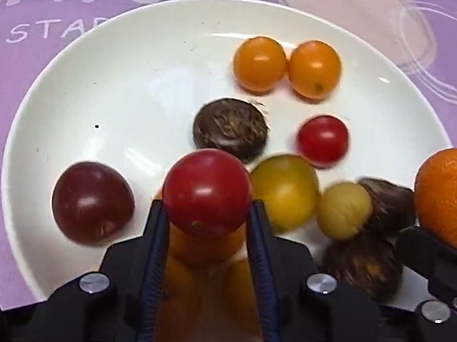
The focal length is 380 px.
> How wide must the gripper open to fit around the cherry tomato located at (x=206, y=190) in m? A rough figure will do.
About 0.03 m across.
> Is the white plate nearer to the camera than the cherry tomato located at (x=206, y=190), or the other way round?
The cherry tomato is nearer.
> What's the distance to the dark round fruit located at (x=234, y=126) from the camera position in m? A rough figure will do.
I'd estimate 0.20 m.
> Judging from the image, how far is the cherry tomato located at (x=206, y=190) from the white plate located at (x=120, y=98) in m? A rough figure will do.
The distance is about 0.14 m.
